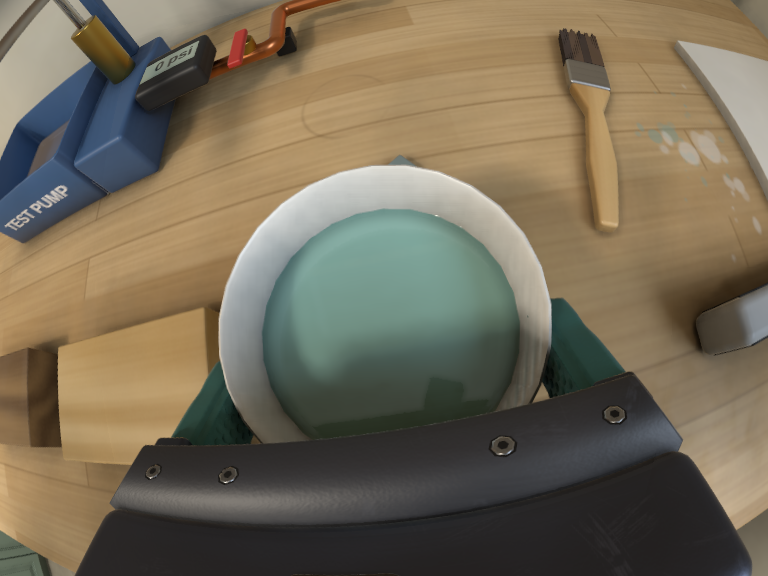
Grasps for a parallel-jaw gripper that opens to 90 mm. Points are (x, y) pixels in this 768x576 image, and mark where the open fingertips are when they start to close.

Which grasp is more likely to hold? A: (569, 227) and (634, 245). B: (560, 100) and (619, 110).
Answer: B

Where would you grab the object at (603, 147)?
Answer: [[562, 106], [617, 118]]

